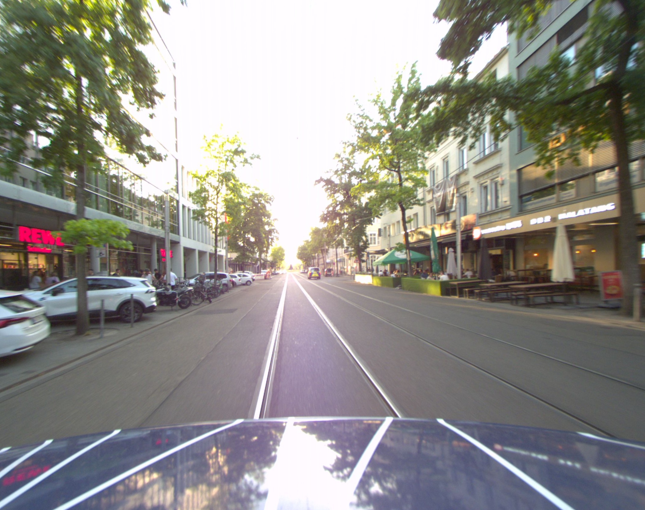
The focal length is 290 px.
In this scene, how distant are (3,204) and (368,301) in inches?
576

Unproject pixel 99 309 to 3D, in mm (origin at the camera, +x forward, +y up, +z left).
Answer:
(8332, -1724, 7087)

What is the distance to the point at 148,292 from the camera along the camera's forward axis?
9.42 meters

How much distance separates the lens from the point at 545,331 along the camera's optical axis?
7.83 m

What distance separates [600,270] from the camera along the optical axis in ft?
45.6

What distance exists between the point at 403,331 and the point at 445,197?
21392 mm

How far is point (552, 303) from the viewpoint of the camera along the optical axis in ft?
39.1

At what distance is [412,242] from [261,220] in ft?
57.7

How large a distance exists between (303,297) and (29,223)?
1345 cm

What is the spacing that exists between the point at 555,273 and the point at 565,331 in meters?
3.96

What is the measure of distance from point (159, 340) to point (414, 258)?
2165 centimetres

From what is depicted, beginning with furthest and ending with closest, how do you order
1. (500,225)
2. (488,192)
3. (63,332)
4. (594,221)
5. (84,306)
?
1. (488,192)
2. (500,225)
3. (594,221)
4. (63,332)
5. (84,306)

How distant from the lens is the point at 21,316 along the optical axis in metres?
4.86

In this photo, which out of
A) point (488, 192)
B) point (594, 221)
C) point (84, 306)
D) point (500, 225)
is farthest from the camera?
point (488, 192)

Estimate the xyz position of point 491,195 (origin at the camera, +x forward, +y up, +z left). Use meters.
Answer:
(20.79, 3.82, -10.95)

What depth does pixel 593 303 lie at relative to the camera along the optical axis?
1189 cm

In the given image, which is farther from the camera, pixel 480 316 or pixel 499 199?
pixel 499 199

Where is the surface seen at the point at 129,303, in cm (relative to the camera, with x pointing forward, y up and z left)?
(883, -160, 640)

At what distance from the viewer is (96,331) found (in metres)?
8.11

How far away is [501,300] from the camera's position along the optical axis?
13772 mm

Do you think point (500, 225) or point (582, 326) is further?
point (500, 225)

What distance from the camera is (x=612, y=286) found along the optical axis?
33.4 ft

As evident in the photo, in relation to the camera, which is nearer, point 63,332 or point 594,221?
point 63,332
